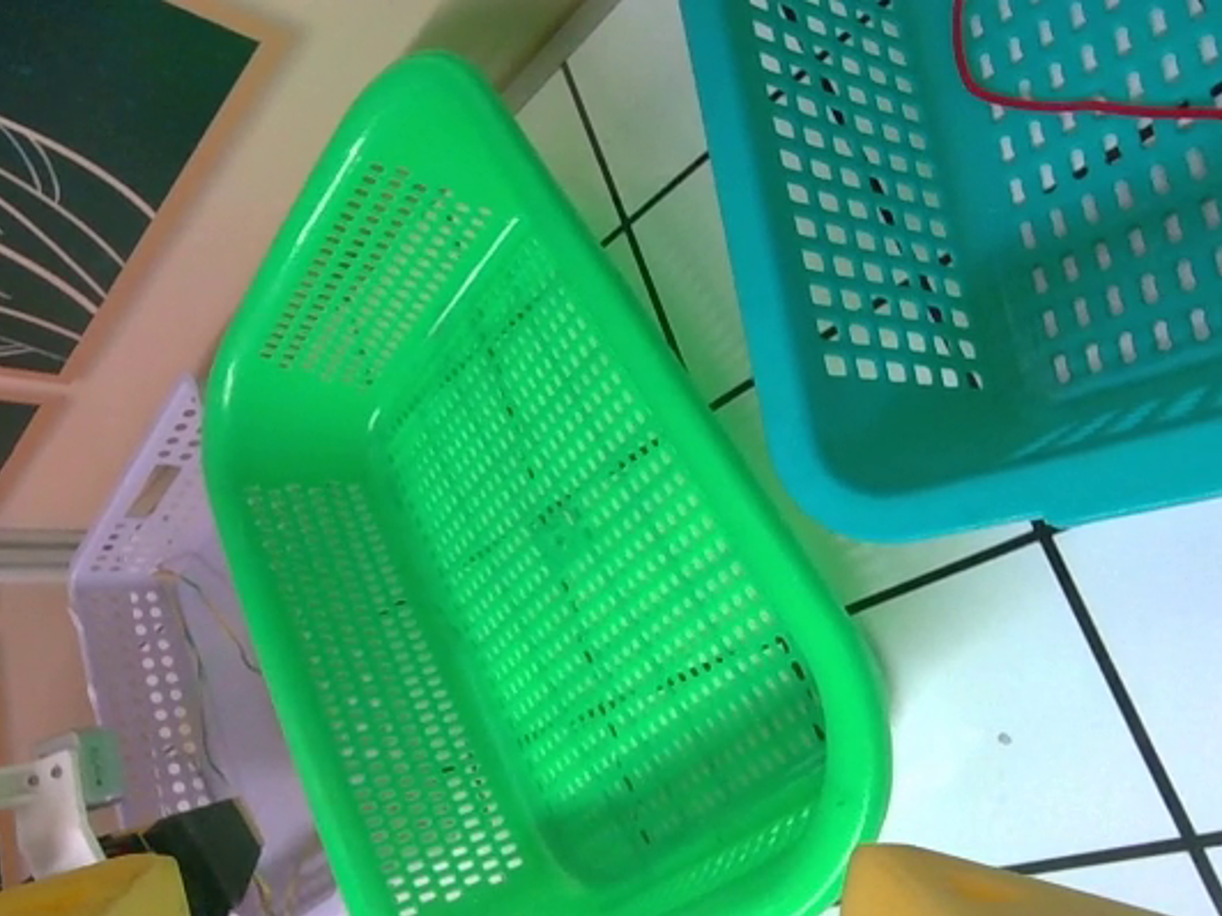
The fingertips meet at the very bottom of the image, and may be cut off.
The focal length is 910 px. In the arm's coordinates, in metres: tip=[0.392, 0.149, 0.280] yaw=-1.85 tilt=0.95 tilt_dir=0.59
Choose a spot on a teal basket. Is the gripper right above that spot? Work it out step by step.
Teal basket: pixel (981, 286)
Going straight down, the gripper lands at: (1153, 715)
Offset right in the image ≈ -0.034 m
Offset up in the image ≈ 0.139 m
Image right, in the arm's axes = (cos(yaw), sin(yaw)) = (cos(-1.85), sin(-1.85)) = (-0.276, -0.961)
Image up, in the arm's axes = (-sin(yaw), cos(yaw)) = (0.961, -0.276)
Move = offset right × image right + offset up × image up = -0.034 × (-0.276, -0.961) + 0.139 × (0.961, -0.276) = (0.143, -0.006) m
Target = tip + move = (0.392, 0.149) + (0.143, -0.006) = (0.535, 0.143) m
Length of the move = √(0.143² + (-0.006)²) = 0.143 m
Lined up (within 0.02 m)? 0.143 ≥ 0.02, so no
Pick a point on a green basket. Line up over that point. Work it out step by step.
Green basket: pixel (576, 696)
Going straight down, the gripper lands at: (1153, 715)
Offset right in the image ≈ -0.227 m
Offset up in the image ≈ 0.000 m
Image right, in the arm's axes = (cos(yaw), sin(yaw)) = (cos(-1.85), sin(-1.85)) = (-0.276, -0.961)
Image up, in the arm's axes = (-sin(yaw), cos(yaw)) = (0.961, -0.276)
Move = offset right × image right + offset up × image up = -0.227 × (-0.276, -0.961) + 0.000 × (0.961, -0.276) = (0.063, 0.218) m
Target = tip + move = (0.392, 0.149) + (0.063, 0.218) = (0.455, 0.367) m
Length of the move = √(0.063² + 0.218²) = 0.227 m
Lined up before the move (within 0.02 m)? 0.227 ≥ 0.02, so no
